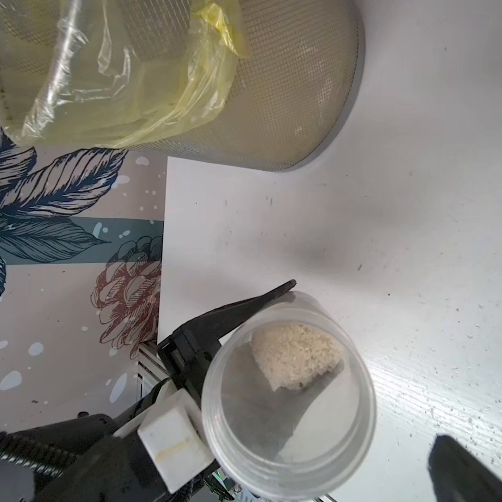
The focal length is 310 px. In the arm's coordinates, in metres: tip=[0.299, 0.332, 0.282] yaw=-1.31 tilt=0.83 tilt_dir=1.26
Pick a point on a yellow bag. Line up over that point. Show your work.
Yellow bag: pixel (111, 74)
Where the gripper would land: (470, 322)
Gap right in the picture ≈ -0.121 m
Gap up in the picture ≈ 0.146 m
Picture right, in the arm's axes = (cos(yaw), sin(yaw)) = (cos(-1.31), sin(-1.31)) = (0.258, -0.966)
Picture up, in the arm's axes = (-sin(yaw), cos(yaw)) = (0.966, 0.258)
Move = gap right × picture right + gap up × picture up = -0.121 × (0.258, -0.966) + 0.146 × (0.966, 0.258) = (0.110, 0.155) m
New position = tip + move = (0.299, 0.332) + (0.110, 0.155) = (0.409, 0.487) m
Length of the move = √(0.110² + 0.155²) = 0.190 m
Lined up before moving (within 0.02 m)? 0.190 ≥ 0.02, so no
